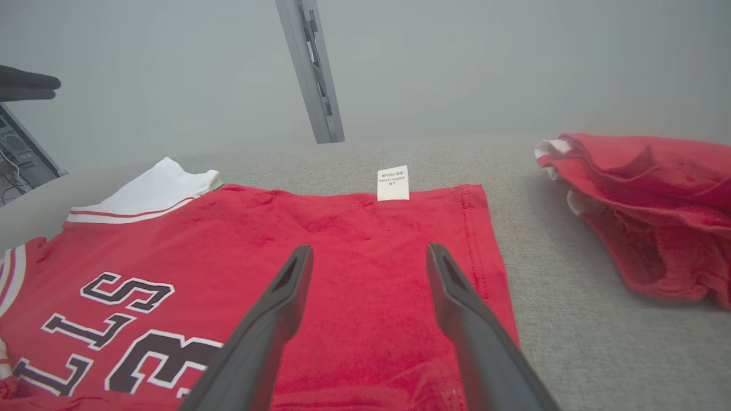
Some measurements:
Question: Work out how far the spot at <667, 178> is from the camera's viewpoint.
1: 20.6 cm 2: 12.2 cm 3: 4.2 cm 4: 7.2 cm
Answer: 2

Question: Work out how far the spot at <514, 171> is from the camera's viewpoint.
1: 12.1 cm 2: 25.8 cm
Answer: 2

Question: Work out how far the spot at <622, 393> is from the camera's viewpoint.
1: 11.3 cm 2: 6.6 cm
Answer: 1

Question: Work out how far the spot at <613, 256> is from the camera's viewpoint.
1: 16.0 cm 2: 57.8 cm 3: 30.5 cm 4: 8.5 cm
Answer: 1

Question: Work out how far the spot at <300, 188> is from the camera's viewpoint.
1: 28.9 cm 2: 41.2 cm
Answer: 1

Question: Work out how far the spot at <98, 127> is from the camera's viewpoint.
1: 158.6 cm 2: 74.7 cm 3: 35.2 cm
Answer: 2

